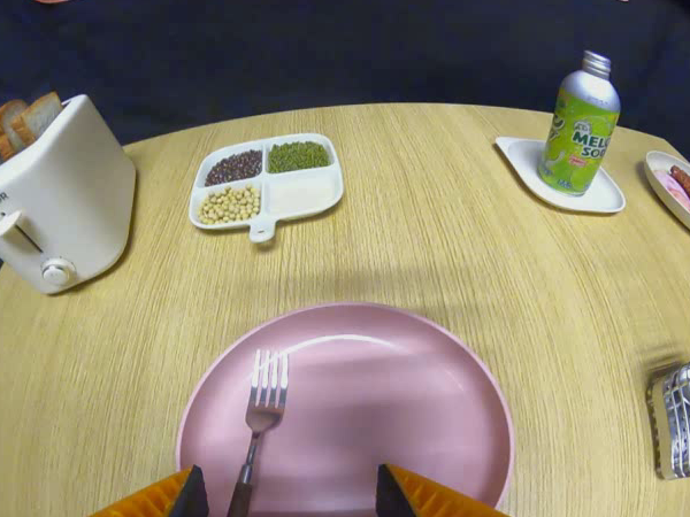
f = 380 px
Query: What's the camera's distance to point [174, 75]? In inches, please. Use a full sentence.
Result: The range from the camera to point [174, 75] is 23in.
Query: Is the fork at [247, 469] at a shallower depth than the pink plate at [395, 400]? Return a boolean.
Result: True
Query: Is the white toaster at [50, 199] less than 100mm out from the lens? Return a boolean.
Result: False
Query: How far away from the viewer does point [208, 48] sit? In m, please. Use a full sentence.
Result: The range from the camera to point [208, 48] is 0.53m.
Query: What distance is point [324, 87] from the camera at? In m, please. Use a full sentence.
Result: The depth of point [324, 87] is 0.61m.
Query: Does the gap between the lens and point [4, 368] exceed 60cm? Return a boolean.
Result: False
